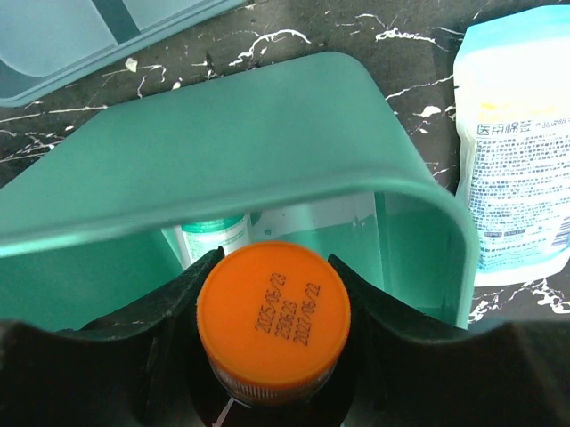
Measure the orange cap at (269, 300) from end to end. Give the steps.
Physical size ≈ 3.2 cm
Edges: (255, 244), (294, 399)
Size in pixels = sqrt((294 - 255)^2 + (399 - 244)^2) = 160 px
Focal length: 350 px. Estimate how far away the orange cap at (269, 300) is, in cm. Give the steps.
Distance from the camera = focal length * physical size / size in pixels = 350 * 3.2 / 160 = 7.0 cm
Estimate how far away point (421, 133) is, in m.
0.188
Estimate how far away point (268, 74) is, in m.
0.153
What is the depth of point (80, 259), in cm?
16.3
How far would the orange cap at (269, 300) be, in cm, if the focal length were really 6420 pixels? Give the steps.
Distance from the camera = focal length * physical size / size in pixels = 6420 * 3.2 / 160 = 128.4 cm
